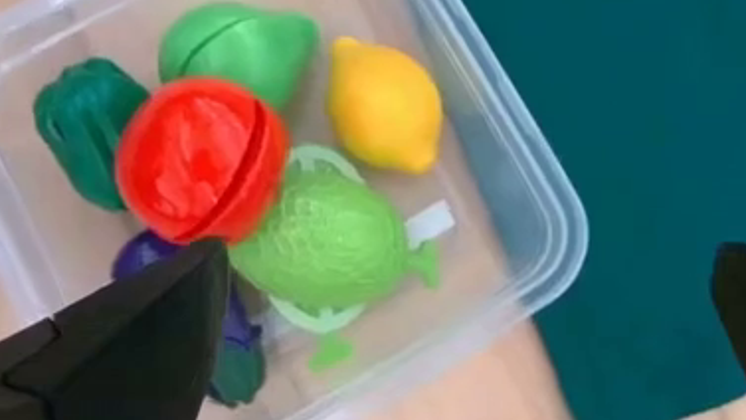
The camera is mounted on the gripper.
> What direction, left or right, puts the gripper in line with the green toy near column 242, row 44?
left
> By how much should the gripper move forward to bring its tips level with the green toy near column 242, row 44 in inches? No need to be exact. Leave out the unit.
5
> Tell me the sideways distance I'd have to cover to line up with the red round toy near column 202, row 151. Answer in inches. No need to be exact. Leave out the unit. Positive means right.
-3
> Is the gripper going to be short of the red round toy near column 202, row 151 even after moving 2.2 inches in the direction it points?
Yes
